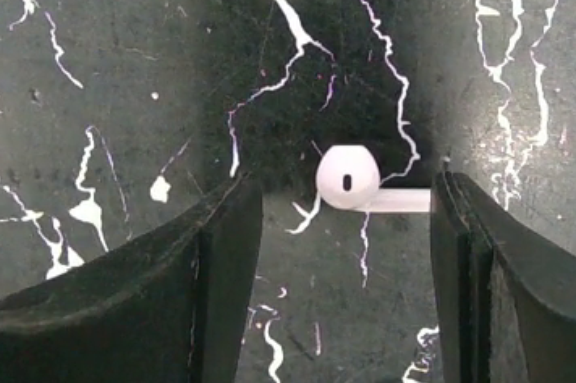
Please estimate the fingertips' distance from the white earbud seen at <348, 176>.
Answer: 7 millimeters
